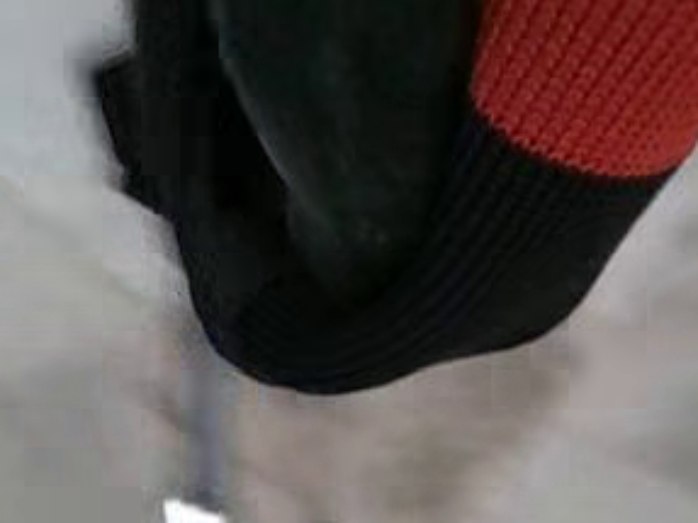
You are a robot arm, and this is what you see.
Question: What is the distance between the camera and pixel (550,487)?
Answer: By my estimate, pixel (550,487) is 82.0 centimetres from the camera.

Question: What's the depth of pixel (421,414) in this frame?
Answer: From the viewpoint of this photo, pixel (421,414) is 79.7 centimetres away.

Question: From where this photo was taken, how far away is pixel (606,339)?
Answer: Measured from the camera, pixel (606,339) is 77.5 centimetres away.

